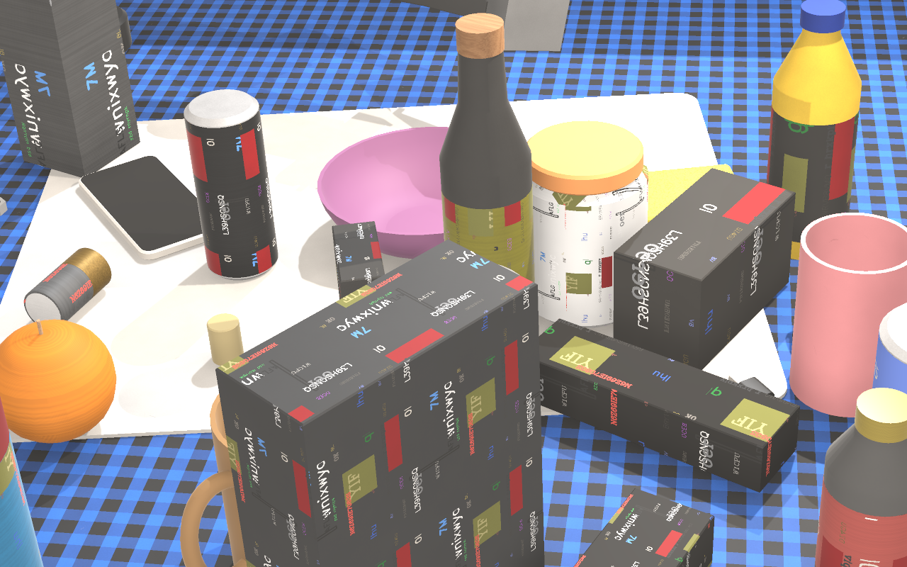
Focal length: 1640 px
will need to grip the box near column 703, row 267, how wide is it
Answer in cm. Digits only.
10.1
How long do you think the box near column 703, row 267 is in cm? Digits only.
15.4
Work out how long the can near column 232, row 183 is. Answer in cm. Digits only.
14.0
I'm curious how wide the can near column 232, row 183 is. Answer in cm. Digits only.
5.2
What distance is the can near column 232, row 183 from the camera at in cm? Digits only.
115.7
